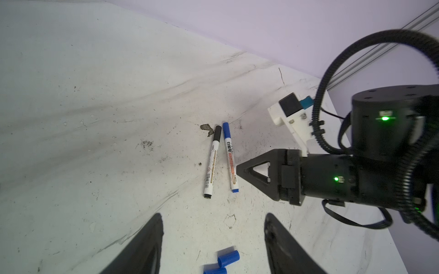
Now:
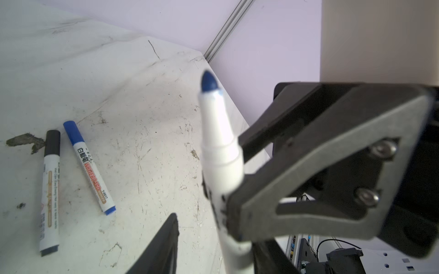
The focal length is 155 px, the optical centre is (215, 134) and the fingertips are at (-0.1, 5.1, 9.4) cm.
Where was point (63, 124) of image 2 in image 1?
[222, 123]
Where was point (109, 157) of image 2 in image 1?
[239, 153]
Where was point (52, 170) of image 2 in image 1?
[216, 150]
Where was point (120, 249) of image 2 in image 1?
[235, 220]
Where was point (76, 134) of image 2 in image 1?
[228, 132]
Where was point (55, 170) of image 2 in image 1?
[217, 151]
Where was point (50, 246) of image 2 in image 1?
[208, 193]
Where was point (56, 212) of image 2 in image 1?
[214, 175]
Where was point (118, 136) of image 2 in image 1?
[247, 141]
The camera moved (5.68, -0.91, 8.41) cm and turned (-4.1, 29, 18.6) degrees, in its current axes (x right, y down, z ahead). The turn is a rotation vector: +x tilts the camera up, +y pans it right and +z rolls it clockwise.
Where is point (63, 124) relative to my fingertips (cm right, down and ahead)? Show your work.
Match in image 1: (222, 123)
Lens distortion: small
Without the rotation = (222, 123) rotated by (4.1, -29, -18.6) degrees = (133, 122)
Shift in x = 133 - 63 = 70 px
Pixels from centre = 133 - 215 = -82 px
Depth = (focal length * move right - pixels from centre * move ahead) / shift = (155 * 5.68 - (-82) * 8.41) / 70 = (880.4 - (-689.62)) / 70 = 1570.02 / 70 = 22.4 cm
Right of the camera = (x - centre x) * depth / focal length = (63 - 215) * 22.4 / 155 = -22.0 cm
Down from the camera = (y - centre y) * depth / focal length = (124 - 134) * 22.4 / 155 = -1.4 cm
From the fingertips = (right, down, depth) - fingertips = (-22.0, -1.4, 22.4) - (-0.1, 5.1, 9.4) = (-21.9, -6.5, 13.0) cm
Is that point where the fingertips would close? no
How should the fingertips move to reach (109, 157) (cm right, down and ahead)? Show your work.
Match in image 1: (239, 153)
Lens distortion: small
Without the rotation = (239, 153) rotated by (4.1, -29, -18.6) degrees = (163, 147)
Shift in x = 163 - 109 = 54 px
Pixels from centre = 163 - 215 = -52 px
Depth = (focal length * move right - pixels from centre * move ahead) / shift = (155 * 5.68 - (-52) * 8.41) / 54 = (880.4 - (-437.32)) / 54 = 1317.72 / 54 = 24.4 cm
Right of the camera ≈ -16.8 cm
Down from the camera ≈ 3.3 cm
From the fingertips = (right, down, depth) - fingertips = (-16.8, 3.3, 24.4) - (-0.1, 5.1, 9.4) = (-16.7, -1.8, 15.0) cm
Is that point where the fingertips would close? no
